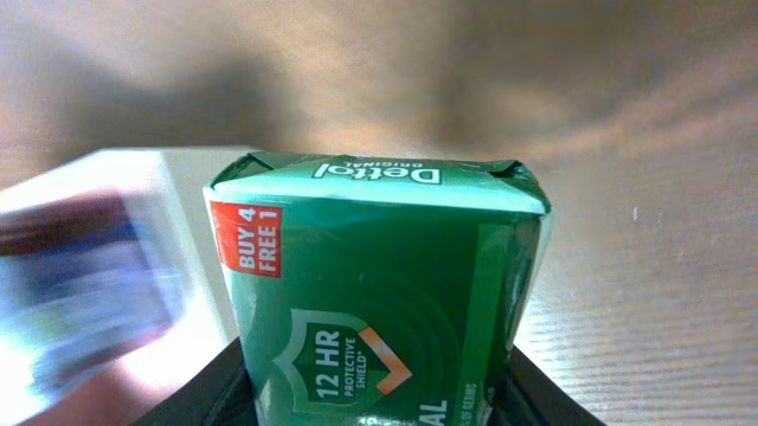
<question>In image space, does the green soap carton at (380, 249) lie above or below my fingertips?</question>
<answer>above</answer>
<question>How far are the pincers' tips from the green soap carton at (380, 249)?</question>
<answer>48 millimeters</answer>
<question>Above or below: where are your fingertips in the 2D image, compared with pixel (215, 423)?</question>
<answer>above</answer>
